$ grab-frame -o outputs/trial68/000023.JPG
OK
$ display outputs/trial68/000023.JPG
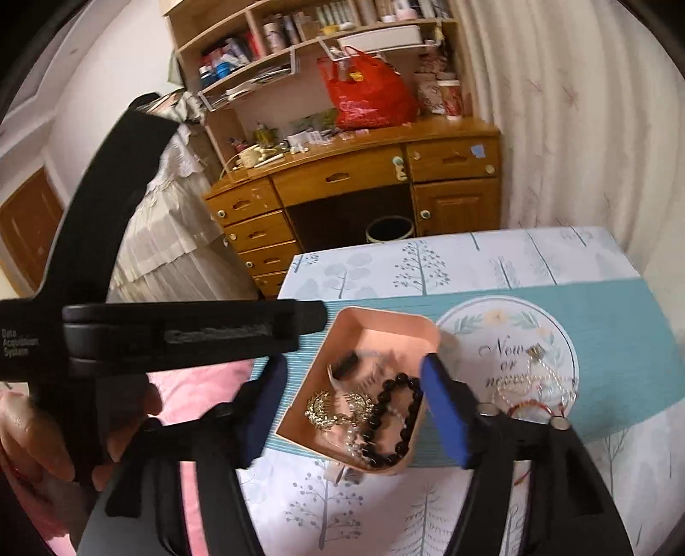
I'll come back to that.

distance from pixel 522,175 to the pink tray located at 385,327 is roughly 70 centimetres
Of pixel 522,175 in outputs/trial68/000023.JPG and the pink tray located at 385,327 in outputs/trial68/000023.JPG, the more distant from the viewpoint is pixel 522,175 in outputs/trial68/000023.JPG.
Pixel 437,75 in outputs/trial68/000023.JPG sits 84 centimetres from the camera.
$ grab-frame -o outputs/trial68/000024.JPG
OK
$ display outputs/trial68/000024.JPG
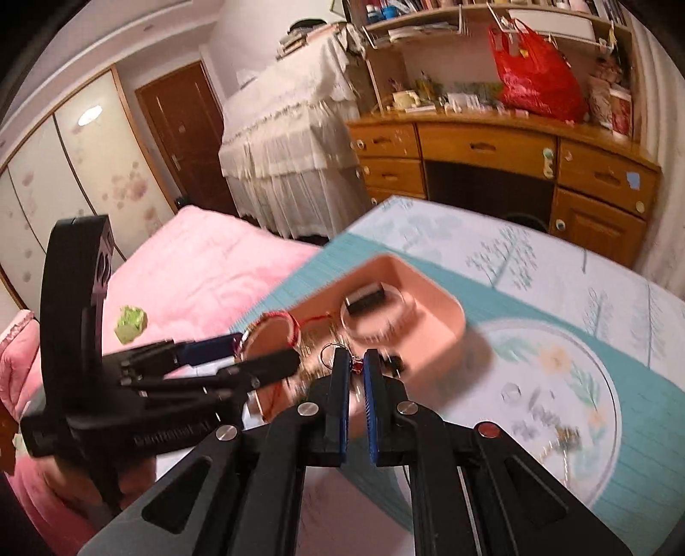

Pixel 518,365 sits 19 centimetres from the camera.
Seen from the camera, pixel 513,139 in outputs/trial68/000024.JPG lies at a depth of 58 centimetres.
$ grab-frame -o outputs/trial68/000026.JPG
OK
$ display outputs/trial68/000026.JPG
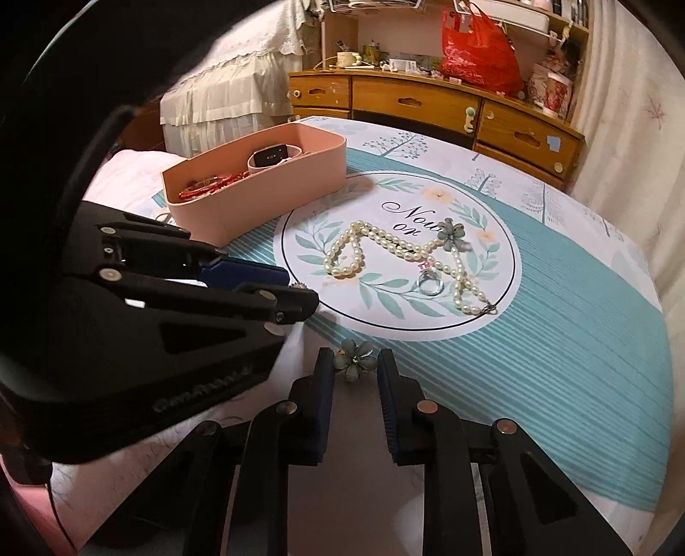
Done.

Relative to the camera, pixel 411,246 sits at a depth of 18 centimetres.
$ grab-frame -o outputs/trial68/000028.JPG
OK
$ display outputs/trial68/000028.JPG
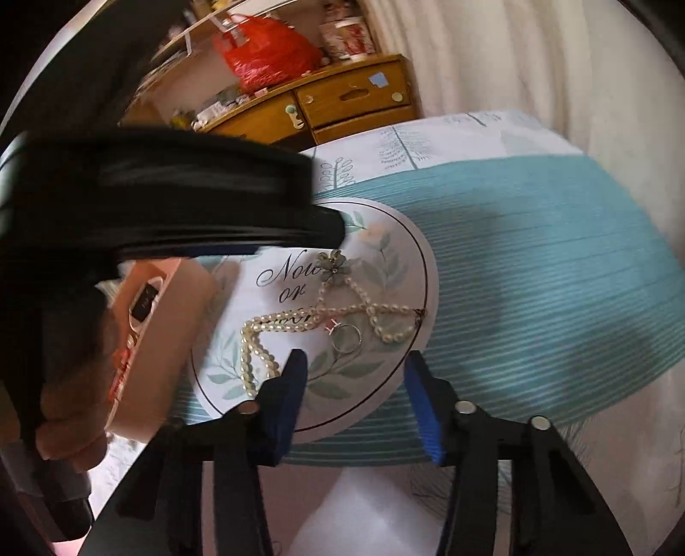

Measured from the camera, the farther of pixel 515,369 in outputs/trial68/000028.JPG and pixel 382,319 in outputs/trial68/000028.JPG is pixel 382,319 in outputs/trial68/000028.JPG.
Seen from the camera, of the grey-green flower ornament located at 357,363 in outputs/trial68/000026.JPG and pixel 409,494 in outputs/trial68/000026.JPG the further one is the grey-green flower ornament located at 357,363 in outputs/trial68/000026.JPG.
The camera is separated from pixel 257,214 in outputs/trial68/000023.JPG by 101 centimetres.
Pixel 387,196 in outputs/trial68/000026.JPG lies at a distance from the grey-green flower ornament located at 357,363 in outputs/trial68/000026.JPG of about 17 centimetres.
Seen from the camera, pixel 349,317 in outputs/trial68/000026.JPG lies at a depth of 15 centimetres.
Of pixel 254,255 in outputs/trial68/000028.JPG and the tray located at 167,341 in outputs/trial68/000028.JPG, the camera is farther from pixel 254,255 in outputs/trial68/000028.JPG.
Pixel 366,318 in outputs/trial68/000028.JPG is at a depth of 15 centimetres.
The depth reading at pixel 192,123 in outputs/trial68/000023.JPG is 87 centimetres.
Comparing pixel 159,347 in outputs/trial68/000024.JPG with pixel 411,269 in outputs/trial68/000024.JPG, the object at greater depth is pixel 411,269 in outputs/trial68/000024.JPG.
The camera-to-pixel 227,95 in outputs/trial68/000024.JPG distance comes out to 203 centimetres.
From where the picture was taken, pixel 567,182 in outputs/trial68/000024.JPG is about 53 centimetres away.
